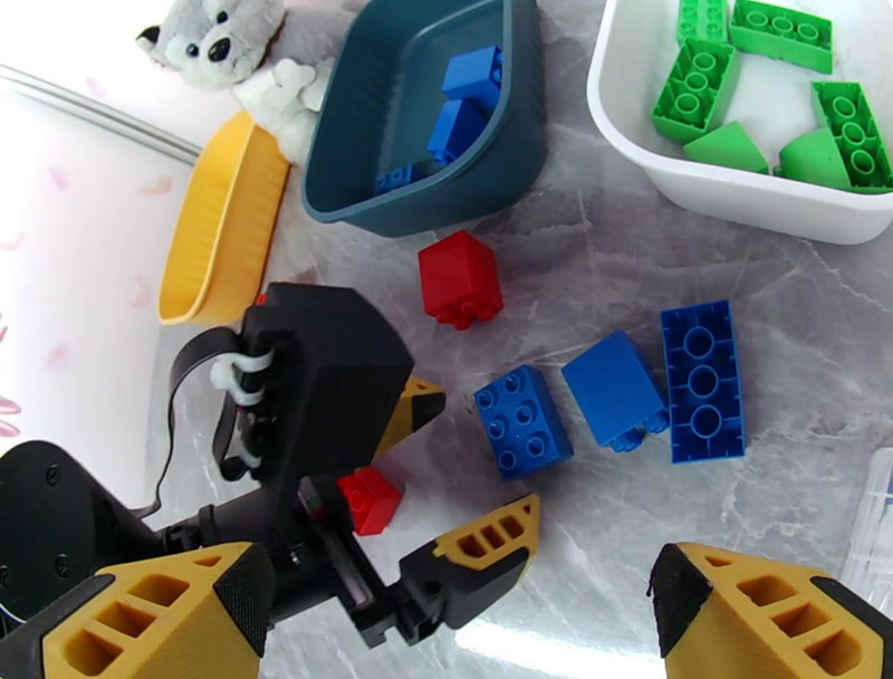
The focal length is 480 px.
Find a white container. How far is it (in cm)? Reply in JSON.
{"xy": [636, 48], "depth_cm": 19.4}
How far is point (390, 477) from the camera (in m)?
0.283
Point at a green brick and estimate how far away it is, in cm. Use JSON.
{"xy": [690, 110], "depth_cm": 19.6}
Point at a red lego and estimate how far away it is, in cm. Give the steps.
Location: (457, 269)
Endpoints: (451, 236), (467, 327)
Size in the image = √((467 - 451)² + (327 - 236)²) = 92 px
True size ≈ 5.1 cm
Depth = focal length × true size / size in the image = 480 × 5.1 / 92 = 26.6 cm
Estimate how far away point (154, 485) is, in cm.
54.3
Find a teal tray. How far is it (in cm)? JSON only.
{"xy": [383, 104], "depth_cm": 35.1}
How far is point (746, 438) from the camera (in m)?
0.171
